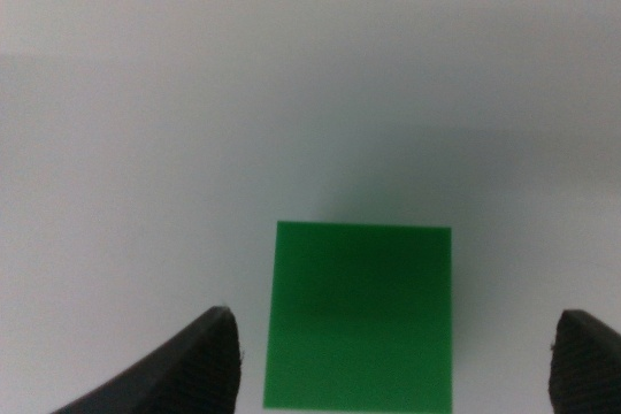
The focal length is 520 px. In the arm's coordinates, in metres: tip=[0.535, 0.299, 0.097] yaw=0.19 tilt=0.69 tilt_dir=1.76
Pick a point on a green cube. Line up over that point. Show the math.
Green cube: at (361, 313)
Spot straight below the gripper: (388, 356)
Offset right in the picture ≈ -0.007 m
Offset up in the picture ≈ 0.012 m
Picture right, in the arm's axes = (cos(yaw), sin(yaw)) = (cos(0.19), sin(0.19)) = (0.982, 0.189)
Picture up, in the arm's axes = (-sin(yaw), cos(yaw)) = (-0.189, 0.982)
Move = offset right × picture right + offset up × picture up = -0.007 × (0.982, 0.189) + 0.012 × (-0.189, 0.982) = (-0.009, 0.010) m
Target = tip + move = (0.535, 0.299) + (-0.009, 0.010) = (0.526, 0.309) m
Distance to move = √((-0.009)² + 0.010²) = 0.013 m
Lined up before the move (within 0.02 m)? 0.013 < 0.02, so yes
